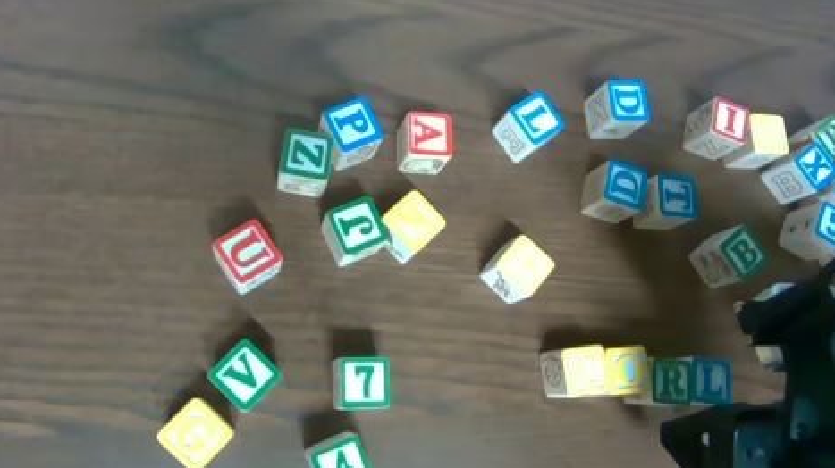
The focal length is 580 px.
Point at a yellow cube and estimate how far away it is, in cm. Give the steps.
Location: (195, 434)
Edge pixels: (174, 456), (216, 414)
Size in pixels = √((216 − 174)² + (456 − 414)²) = 59 px
Physical size ≈ 3.1 cm
Distance from the camera = focal length × physical size ÷ size in pixels = 580 × 3.1 ÷ 59 = 30.5 cm
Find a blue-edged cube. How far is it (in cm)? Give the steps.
Location: (526, 129)
Edge pixels: (500, 145), (554, 107)
Size in pixels = √((554 − 500)² + (145 − 107)²) = 66 px
Physical size ≈ 4.2 cm
Distance from the camera = focal length × physical size ÷ size in pixels = 580 × 4.2 ÷ 66 = 36.9 cm
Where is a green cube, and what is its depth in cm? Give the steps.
Location: (244, 376)
Edge pixels: (226, 394), (265, 355)
Size in pixels = √((265 − 226)² + (394 − 355)²) = 55 px
Physical size ≈ 3.0 cm
Distance from the camera = focal length × physical size ÷ size in pixels = 580 × 3.0 ÷ 55 = 31.6 cm
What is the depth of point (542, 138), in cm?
38.6
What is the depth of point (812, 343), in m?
0.277
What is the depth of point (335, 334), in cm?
36.9
